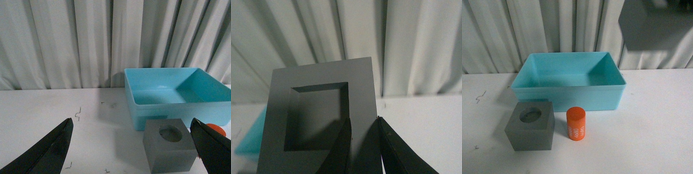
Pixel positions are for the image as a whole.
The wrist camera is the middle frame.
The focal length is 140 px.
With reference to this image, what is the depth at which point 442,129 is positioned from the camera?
0.418 metres

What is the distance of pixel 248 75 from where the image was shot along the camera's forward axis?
0.501 meters

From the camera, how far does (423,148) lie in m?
0.389

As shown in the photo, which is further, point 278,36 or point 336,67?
point 278,36

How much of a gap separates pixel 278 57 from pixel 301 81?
392 millimetres

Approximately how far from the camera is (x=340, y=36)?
0.376m

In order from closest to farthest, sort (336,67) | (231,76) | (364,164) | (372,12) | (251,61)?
(364,164) < (336,67) < (372,12) < (251,61) < (231,76)

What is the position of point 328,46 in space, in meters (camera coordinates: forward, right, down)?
(0.380, -0.049, -0.111)

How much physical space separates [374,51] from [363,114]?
0.336 m

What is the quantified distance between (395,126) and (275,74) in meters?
0.416

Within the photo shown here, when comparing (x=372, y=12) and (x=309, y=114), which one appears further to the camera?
(x=372, y=12)

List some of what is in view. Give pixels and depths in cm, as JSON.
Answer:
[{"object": "square-recess gray cube", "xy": [318, 116], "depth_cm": 11.4}]

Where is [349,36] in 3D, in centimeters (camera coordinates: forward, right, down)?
(36.1, 0.8, -13.1)

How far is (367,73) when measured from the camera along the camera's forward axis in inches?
4.28

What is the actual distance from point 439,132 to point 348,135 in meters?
0.440

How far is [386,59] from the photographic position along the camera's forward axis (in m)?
0.410

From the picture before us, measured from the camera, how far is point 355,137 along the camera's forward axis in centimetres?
9.2

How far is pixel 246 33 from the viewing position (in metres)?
0.391
